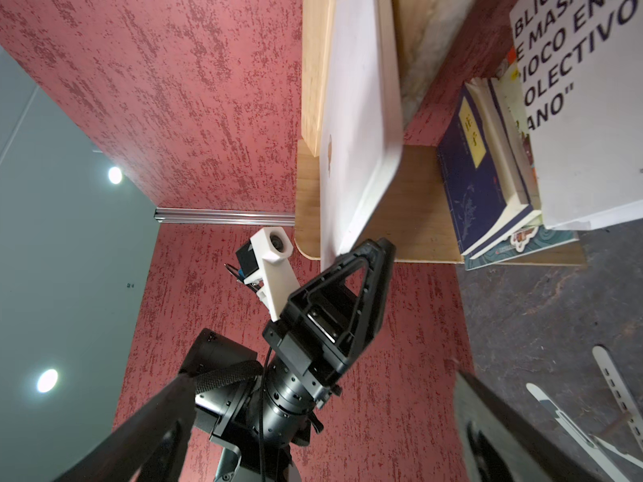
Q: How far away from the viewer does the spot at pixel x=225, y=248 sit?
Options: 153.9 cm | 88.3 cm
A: 88.3 cm
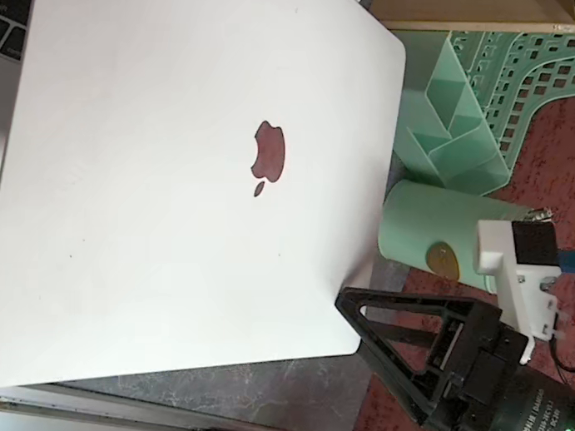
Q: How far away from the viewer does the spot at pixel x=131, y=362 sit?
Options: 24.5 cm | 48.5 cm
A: 24.5 cm
